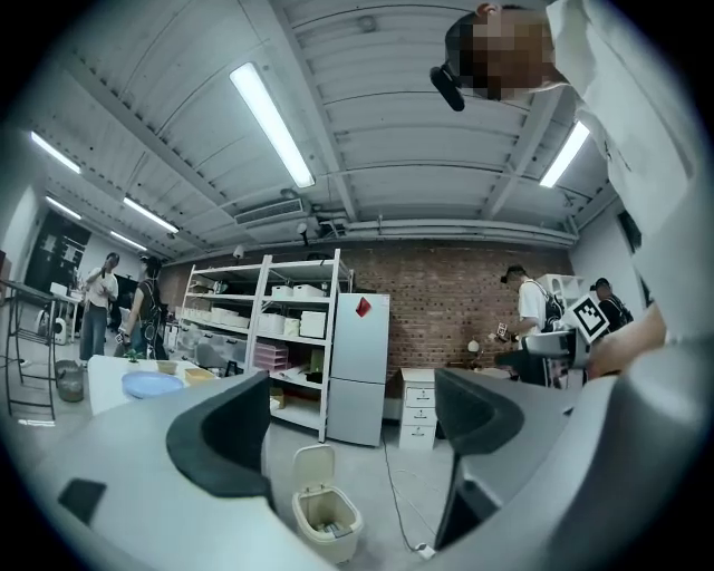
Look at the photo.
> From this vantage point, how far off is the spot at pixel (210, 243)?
3431 mm
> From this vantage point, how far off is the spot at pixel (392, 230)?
2220 mm
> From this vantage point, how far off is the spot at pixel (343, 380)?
1491 mm
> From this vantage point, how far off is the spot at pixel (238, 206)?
2332 mm
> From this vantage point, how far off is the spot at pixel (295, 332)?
1757 mm
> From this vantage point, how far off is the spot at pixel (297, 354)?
2248 mm
